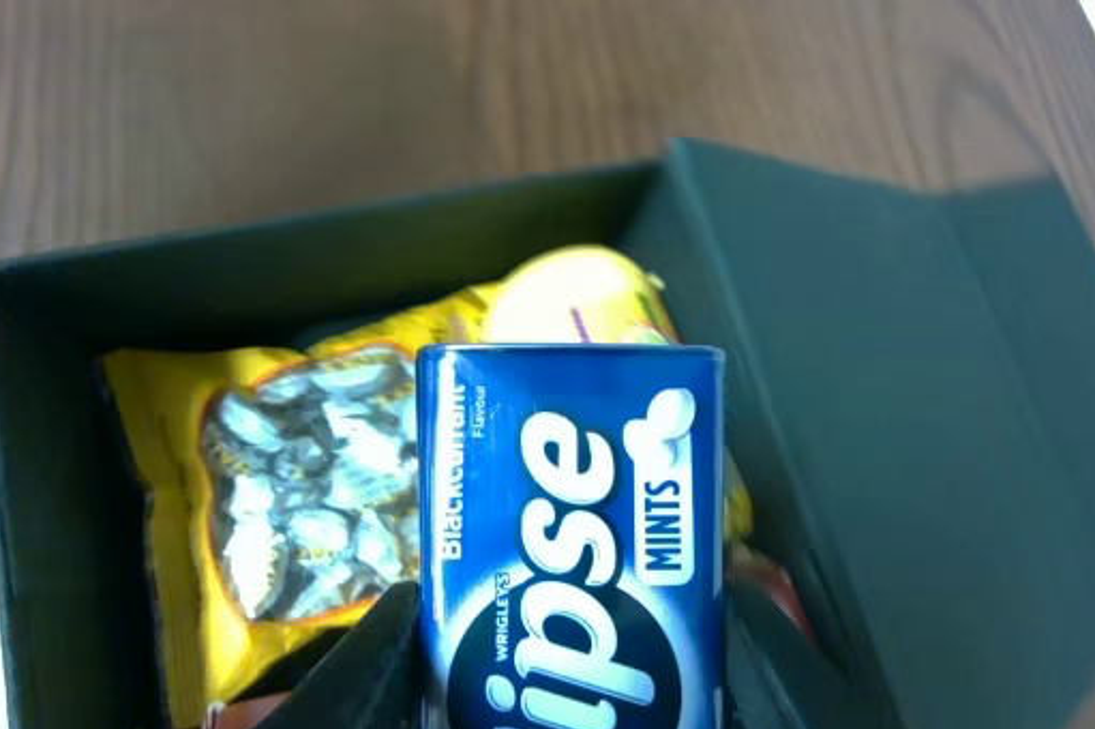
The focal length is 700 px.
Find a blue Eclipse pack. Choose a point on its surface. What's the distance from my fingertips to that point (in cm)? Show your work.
Where the fingertips would meet: pixel (558, 638), depth ≈ 9.5 cm
Blue Eclipse pack: pixel (568, 429), depth ≈ 7.9 cm
Ahead = object depth − fingertip depth = 7.9 − 9.5 = -1.6 cm
Right of the fingertips ≈ 0.1 cm
Down from the fingertips ≈ -3.0 cm
Distance = √(ahead² + right² + down²) = √((-1.6)² + 0.1² + (-3.0)²) = 3.4 cm
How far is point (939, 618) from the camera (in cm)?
19.8
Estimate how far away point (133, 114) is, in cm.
26.1
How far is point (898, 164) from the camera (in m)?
0.32
